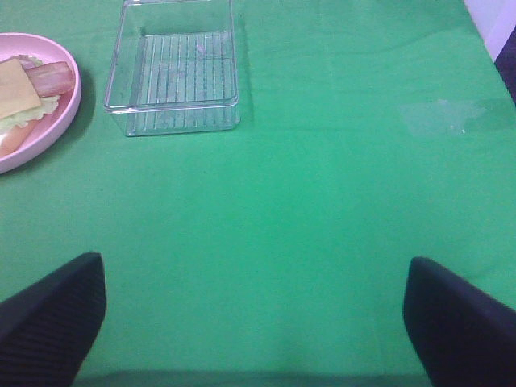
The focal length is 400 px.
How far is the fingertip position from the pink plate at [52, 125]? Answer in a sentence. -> The distance separating the pink plate from the fingertips is 0.353 meters.
